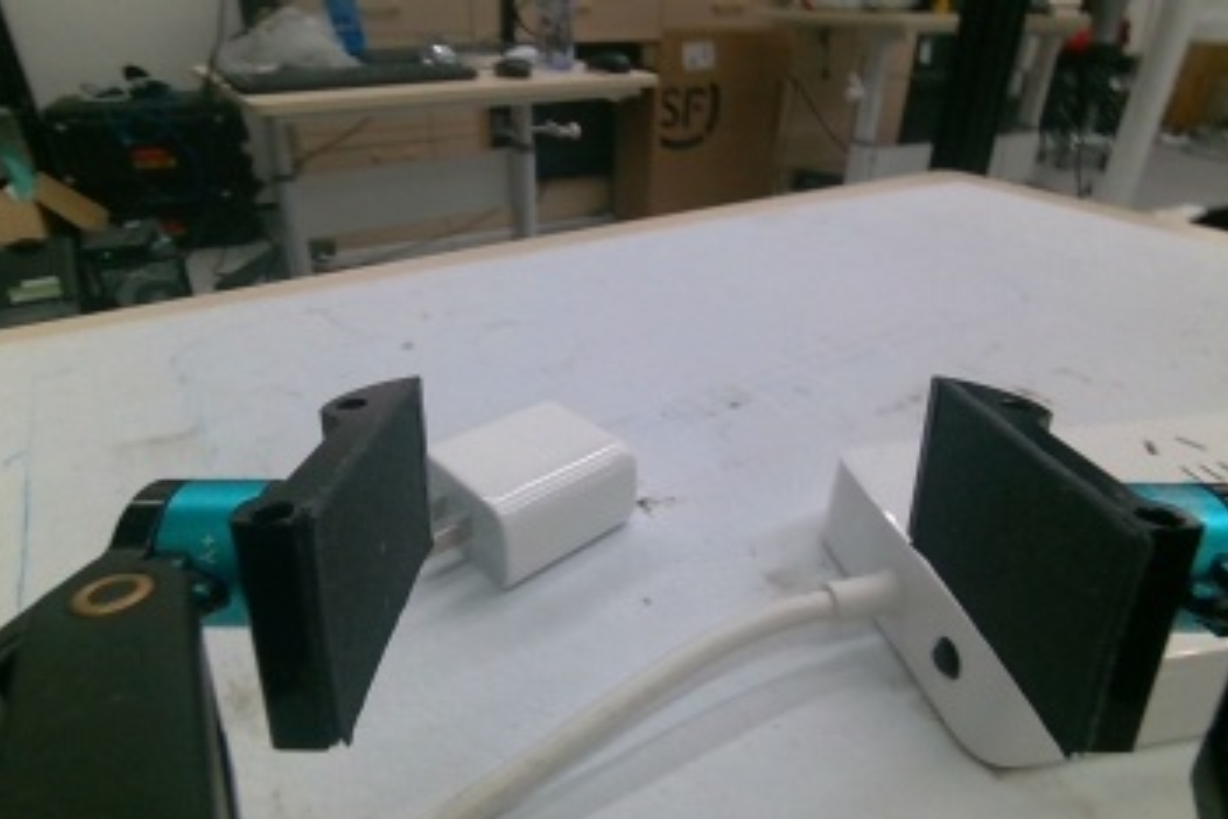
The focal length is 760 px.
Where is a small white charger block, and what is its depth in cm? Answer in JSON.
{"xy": [537, 474], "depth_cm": 21.1}
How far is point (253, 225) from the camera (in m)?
2.492
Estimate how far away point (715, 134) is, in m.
2.659
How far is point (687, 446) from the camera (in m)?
0.277
